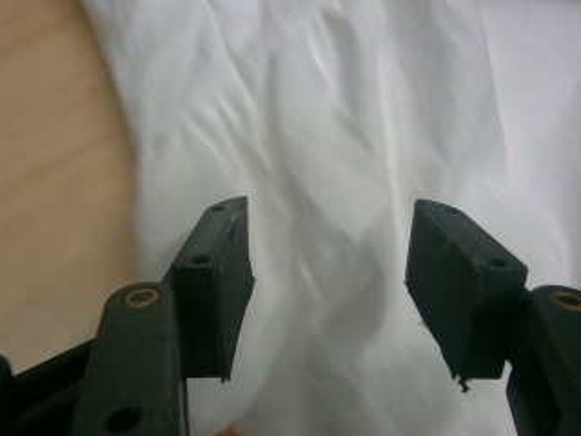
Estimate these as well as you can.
* **the surface at (367, 73) depth from viewpoint:** 17.5 cm
* **camera-nearest of the surface at (485, 122) and the surface at (349, 353):** the surface at (349, 353)
* **the surface at (516, 311) vs the surface at (8, 284) nearer:** the surface at (516, 311)
* **the surface at (358, 244) depth (from camera):** 14.3 cm
